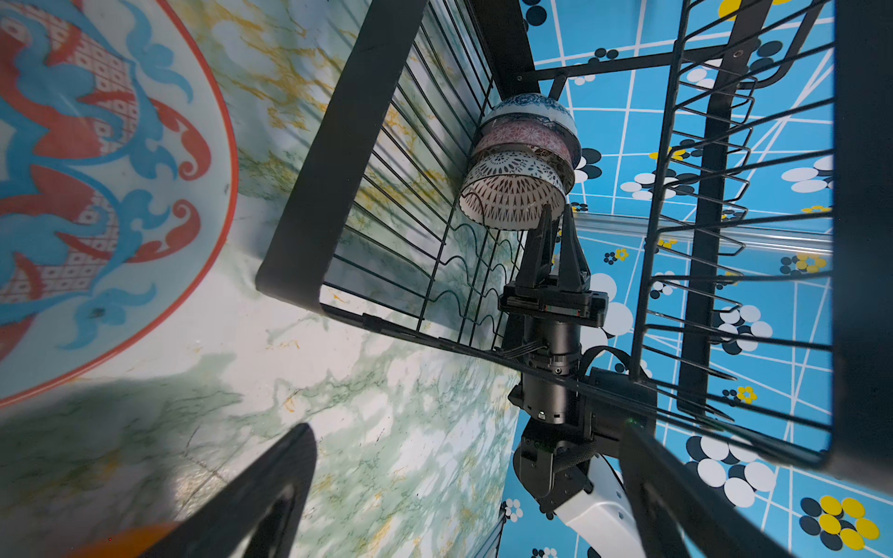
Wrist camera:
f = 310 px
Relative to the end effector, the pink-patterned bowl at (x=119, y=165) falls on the left.
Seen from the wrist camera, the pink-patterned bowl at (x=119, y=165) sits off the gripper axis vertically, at 6.6 centimetres up.
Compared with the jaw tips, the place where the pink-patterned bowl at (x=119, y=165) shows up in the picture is higher.
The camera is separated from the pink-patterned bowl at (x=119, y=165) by 11.5 centimetres.
